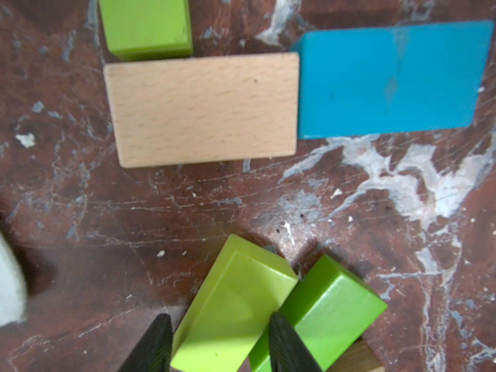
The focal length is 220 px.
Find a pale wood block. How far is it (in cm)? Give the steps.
Location: (213, 108)
Edges: (112, 116), (297, 104)
Size in the image = √((297 - 112)² + (116 - 104)²) = 185 px
Real size ≈ 5.9 cm
Distance from the camera = focal length × real size / size in the image = 220 × 5.9 / 185 = 7.0 cm
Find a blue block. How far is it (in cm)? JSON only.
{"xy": [384, 79], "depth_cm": 7.2}
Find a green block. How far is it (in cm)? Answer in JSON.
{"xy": [251, 279], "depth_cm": 8.8}
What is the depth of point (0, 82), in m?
0.078
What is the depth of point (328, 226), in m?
0.100
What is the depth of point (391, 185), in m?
0.096
